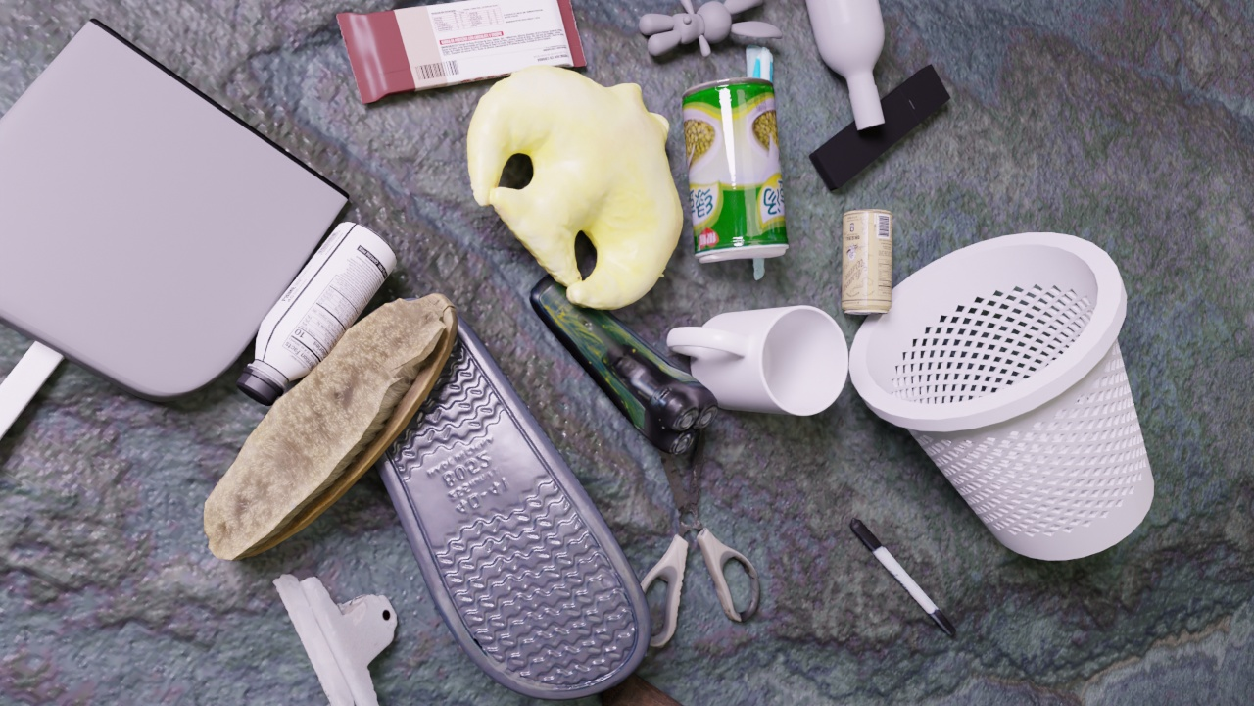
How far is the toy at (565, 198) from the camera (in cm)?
59.3
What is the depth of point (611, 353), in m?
0.579
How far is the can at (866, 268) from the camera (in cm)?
71.4
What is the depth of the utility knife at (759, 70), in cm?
68.2
